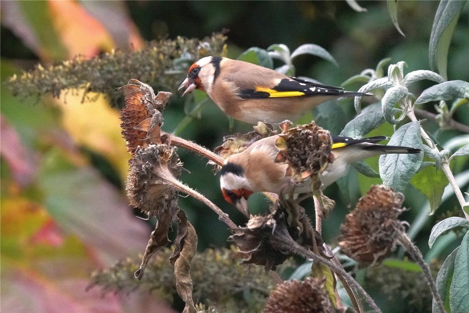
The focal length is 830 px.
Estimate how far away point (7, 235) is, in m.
0.854
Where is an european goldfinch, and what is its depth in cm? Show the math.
Location: (275, 173)
Opposite edges: (220, 181), (419, 149)
Size in the image = √((419 - 220)² + (181 - 149)²) = 202 px
Physical size ≈ 11.6 cm
Depth = focal length × physical size / size in the image = 830 × 11.6 / 202 = 47.7 cm
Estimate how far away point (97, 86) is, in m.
0.631
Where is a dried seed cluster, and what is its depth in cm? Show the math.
Location: (118, 68)
Opposite edges: (11, 89), (223, 46)
Size in the image = √((223 - 11)² + (89 - 46)²) = 216 px
Physical size ≈ 16.7 cm
Depth = focal length × physical size / size in the image = 830 × 16.7 / 216 = 64.2 cm
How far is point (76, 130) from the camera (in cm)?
91.3
